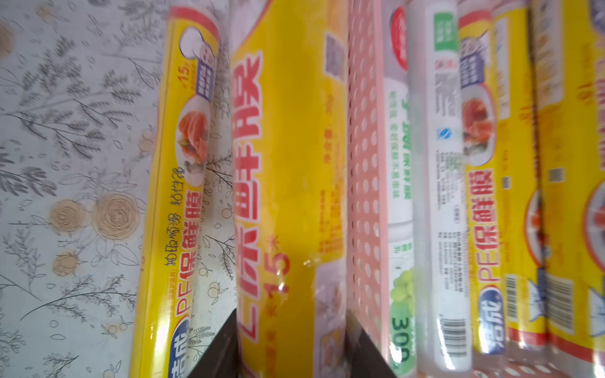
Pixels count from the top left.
point (215, 26) camera distance: 7.1 inches.
point (105, 168) to point (215, 26) dist: 5.9 inches.
range point (497, 289) to point (118, 172): 13.4 inches.
distance from camera to point (395, 296): 6.1 inches.
distance point (504, 11) to point (395, 296): 9.6 inches.
point (224, 302) depth: 7.6 inches.
depth to point (504, 11): 7.2 inches.
